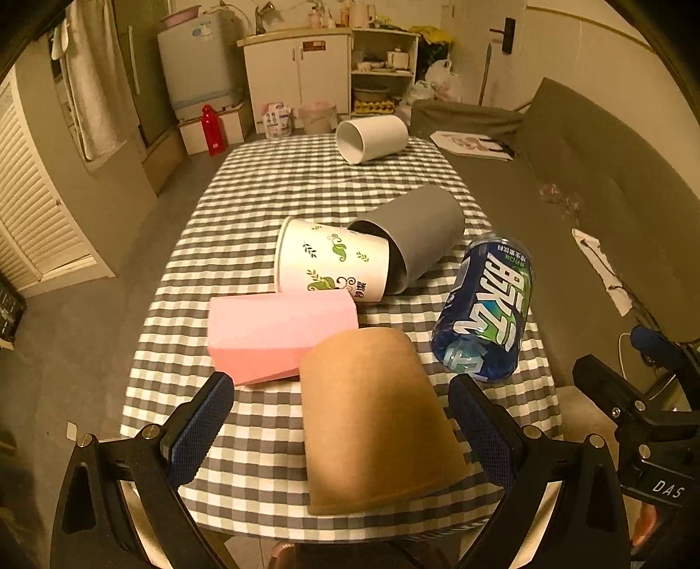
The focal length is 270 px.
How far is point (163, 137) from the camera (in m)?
1.28
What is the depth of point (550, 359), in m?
0.41
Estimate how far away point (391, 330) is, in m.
0.14
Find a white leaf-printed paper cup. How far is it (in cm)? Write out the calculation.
Position in the image: (314, 255)
Edge pixels: (275, 253), (388, 267)
Size in pixels = √((388 - 275)² + (267 - 253)²) = 114 px
Real size ≈ 8.2 cm
Distance from the camera = focal length × real size / size in pixels = 270 × 8.2 / 114 = 19.4 cm
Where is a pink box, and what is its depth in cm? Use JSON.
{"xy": [261, 336], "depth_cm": 15.6}
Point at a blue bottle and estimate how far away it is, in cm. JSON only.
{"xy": [480, 327], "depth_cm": 14.7}
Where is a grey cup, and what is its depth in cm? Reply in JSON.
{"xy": [421, 224], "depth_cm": 20.4}
